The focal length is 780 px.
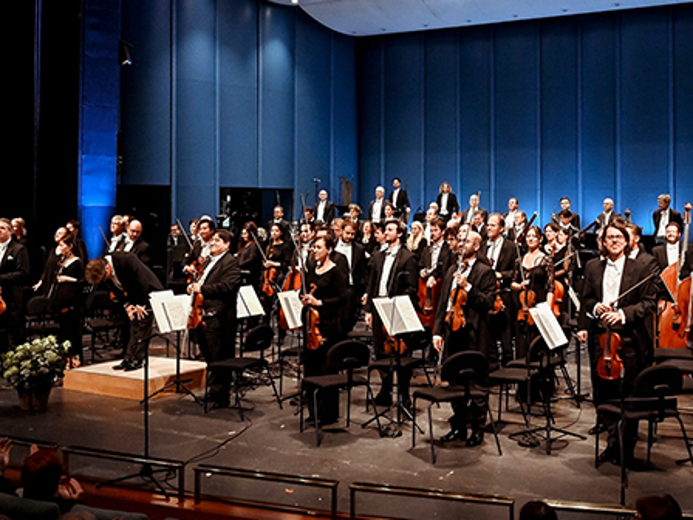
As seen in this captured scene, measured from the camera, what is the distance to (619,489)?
5.31 meters

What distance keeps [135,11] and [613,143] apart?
11485 mm

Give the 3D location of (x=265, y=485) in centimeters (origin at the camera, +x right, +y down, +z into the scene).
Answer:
(-55, 152, 535)

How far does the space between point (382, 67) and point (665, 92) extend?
7305 mm

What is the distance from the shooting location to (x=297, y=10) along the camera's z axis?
19.2 meters

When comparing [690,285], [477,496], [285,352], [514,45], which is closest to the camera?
[477,496]

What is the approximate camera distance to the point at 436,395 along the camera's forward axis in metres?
5.85

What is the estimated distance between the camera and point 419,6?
724 inches

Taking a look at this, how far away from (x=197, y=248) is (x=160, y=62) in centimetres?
706

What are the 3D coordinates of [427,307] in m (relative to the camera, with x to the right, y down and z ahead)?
(0.84, 0.48, 8.14)

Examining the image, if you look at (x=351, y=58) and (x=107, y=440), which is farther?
(x=351, y=58)

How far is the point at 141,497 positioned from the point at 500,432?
317 cm

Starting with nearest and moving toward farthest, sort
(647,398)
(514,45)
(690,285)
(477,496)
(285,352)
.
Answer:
(477,496) < (647,398) < (690,285) < (285,352) < (514,45)

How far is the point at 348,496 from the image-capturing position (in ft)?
16.9

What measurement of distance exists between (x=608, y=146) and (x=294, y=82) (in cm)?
783

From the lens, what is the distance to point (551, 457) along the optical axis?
5.97m

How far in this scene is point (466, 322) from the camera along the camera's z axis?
22.7ft

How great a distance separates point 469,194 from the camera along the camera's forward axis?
20.5 m

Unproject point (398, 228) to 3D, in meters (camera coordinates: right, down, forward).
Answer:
(0.52, -0.33, 7.91)

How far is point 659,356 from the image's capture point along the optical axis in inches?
249

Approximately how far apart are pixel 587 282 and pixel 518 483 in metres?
1.76

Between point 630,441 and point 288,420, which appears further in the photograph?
point 288,420

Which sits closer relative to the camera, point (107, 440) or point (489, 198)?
point (107, 440)
